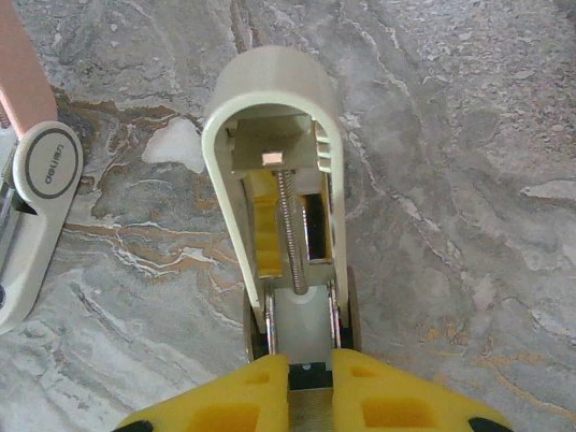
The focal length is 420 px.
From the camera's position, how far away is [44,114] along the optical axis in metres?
0.121

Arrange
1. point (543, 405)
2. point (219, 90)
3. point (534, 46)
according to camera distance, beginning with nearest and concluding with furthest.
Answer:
1. point (219, 90)
2. point (543, 405)
3. point (534, 46)

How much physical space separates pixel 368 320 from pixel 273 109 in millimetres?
73

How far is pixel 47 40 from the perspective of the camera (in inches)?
6.09

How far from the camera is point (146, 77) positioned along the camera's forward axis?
146 millimetres

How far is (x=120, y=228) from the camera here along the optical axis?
0.134 metres

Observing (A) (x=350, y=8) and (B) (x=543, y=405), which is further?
(A) (x=350, y=8)

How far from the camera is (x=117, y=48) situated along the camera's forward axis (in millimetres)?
151

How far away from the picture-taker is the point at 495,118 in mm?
129

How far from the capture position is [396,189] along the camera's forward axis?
0.417ft

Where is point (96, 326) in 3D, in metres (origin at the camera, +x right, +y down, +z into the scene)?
(-0.057, 0.033, 0.127)

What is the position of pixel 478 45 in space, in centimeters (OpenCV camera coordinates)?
(6.3, -5.6, 13.5)

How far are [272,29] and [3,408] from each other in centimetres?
14.5

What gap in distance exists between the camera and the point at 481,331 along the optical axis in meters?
0.114

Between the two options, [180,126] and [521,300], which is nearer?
[521,300]

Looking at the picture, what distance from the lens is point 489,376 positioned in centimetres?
11.1

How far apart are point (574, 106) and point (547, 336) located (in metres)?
0.072

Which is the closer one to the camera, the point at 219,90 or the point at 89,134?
the point at 219,90

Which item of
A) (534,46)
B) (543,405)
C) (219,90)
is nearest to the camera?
(219,90)

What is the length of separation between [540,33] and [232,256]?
124mm

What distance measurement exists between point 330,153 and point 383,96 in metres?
0.075

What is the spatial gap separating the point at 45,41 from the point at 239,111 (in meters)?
0.126

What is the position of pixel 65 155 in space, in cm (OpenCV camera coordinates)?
(-6.8, -1.8, 13.0)
